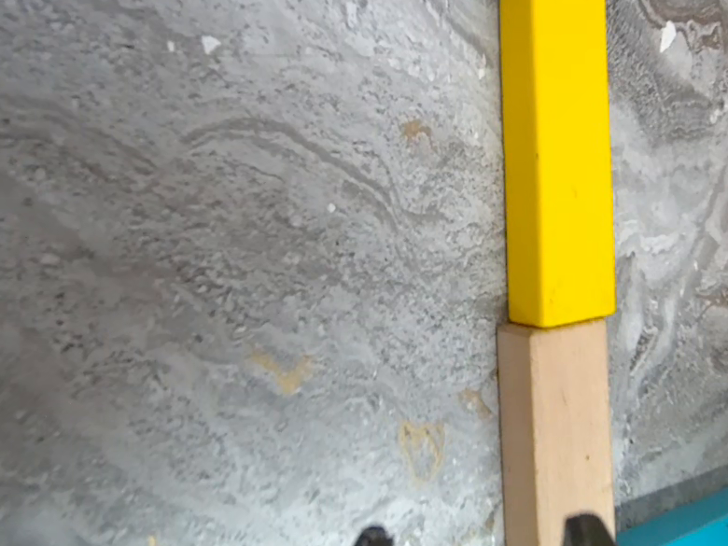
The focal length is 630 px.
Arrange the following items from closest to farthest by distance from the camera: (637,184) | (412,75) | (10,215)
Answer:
(10,215) → (412,75) → (637,184)

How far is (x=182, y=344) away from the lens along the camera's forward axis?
13.5 cm

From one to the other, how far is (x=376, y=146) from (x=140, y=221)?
0.053m

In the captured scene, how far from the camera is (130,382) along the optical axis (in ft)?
0.432

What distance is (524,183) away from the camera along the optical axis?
0.161 meters

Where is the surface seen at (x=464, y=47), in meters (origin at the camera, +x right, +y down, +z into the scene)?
(0.027, -0.057, 0.160)

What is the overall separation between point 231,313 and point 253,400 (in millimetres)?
18

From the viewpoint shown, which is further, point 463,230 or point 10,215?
point 463,230

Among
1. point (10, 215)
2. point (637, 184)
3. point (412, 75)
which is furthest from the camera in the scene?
point (637, 184)

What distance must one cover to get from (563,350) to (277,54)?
9.9 cm

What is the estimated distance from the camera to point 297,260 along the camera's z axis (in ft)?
0.473

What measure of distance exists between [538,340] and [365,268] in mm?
48

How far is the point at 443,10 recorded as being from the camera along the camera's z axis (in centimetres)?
15.6

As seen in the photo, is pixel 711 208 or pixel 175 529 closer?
pixel 175 529

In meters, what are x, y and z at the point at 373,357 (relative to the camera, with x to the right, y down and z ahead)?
(0.004, 0.018, 0.154)

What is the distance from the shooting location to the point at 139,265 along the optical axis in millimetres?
130

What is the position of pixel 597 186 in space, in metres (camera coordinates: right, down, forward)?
(0.065, -0.022, 0.165)

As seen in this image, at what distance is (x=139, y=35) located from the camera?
0.416 feet

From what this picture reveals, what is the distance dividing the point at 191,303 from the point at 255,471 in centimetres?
3.6

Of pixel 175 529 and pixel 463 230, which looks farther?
pixel 463 230

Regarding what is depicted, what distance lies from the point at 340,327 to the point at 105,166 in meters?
0.057

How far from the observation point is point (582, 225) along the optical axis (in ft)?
0.534

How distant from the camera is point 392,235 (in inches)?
6.07
